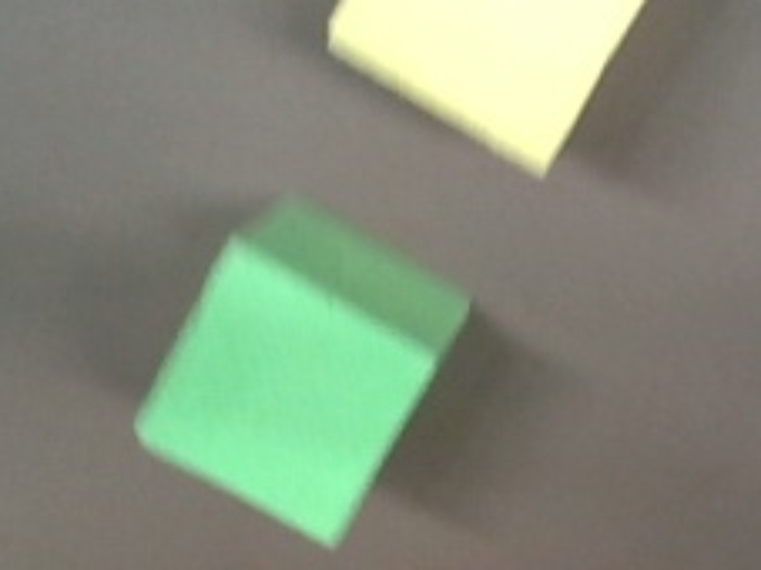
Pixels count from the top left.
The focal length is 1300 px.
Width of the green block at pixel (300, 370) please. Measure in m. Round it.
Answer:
Around 0.06 metres across.
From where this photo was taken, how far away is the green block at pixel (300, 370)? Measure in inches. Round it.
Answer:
13 inches, roughly.
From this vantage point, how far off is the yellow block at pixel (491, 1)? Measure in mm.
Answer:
About 293 millimetres.
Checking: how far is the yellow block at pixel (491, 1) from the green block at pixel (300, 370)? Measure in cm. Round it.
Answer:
Roughly 10 centimetres.
